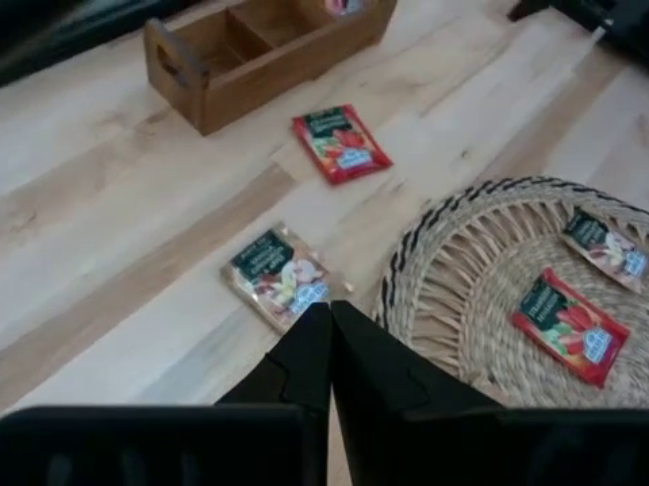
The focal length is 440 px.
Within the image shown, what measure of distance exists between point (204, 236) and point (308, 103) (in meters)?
0.17

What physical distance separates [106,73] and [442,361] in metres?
0.35

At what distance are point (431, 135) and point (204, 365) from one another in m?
0.28

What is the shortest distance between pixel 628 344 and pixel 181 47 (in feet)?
1.28

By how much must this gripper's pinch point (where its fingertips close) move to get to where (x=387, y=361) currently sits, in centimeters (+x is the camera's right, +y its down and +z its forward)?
(0.8, 0.0, -3.6)

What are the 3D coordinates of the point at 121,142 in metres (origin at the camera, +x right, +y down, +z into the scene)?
(-0.157, -0.077, 0.326)

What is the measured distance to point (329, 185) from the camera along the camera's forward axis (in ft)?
1.15

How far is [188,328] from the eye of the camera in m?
0.27

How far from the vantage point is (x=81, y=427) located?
0.109 feet

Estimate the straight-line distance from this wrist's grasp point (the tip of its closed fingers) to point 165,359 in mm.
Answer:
184

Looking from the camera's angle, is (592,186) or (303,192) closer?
(303,192)

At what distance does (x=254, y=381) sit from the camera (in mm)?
66

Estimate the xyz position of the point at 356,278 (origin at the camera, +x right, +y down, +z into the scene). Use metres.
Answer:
(0.022, 0.026, 0.316)

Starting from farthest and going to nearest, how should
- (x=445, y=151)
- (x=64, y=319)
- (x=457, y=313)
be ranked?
(x=445, y=151) > (x=457, y=313) > (x=64, y=319)

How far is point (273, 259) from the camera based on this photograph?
0.994ft

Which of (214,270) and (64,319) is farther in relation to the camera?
(214,270)

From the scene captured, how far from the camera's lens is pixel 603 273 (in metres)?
0.36

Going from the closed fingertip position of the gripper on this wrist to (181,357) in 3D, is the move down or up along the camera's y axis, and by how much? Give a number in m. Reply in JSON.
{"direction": "down", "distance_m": 0.050}

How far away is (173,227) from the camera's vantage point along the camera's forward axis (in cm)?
30.2

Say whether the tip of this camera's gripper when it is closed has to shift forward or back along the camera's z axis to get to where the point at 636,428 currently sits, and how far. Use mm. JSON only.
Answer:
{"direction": "back", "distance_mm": 73}

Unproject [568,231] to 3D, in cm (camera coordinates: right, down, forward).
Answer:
(20.0, -0.9, 37.5)

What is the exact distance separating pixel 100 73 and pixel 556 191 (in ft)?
1.34

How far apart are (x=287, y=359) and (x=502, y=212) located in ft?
1.12

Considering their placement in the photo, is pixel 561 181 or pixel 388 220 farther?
pixel 561 181

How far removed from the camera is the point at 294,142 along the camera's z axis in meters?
0.37

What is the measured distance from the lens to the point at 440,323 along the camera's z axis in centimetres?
31.2

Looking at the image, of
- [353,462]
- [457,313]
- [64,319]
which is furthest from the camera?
[457,313]
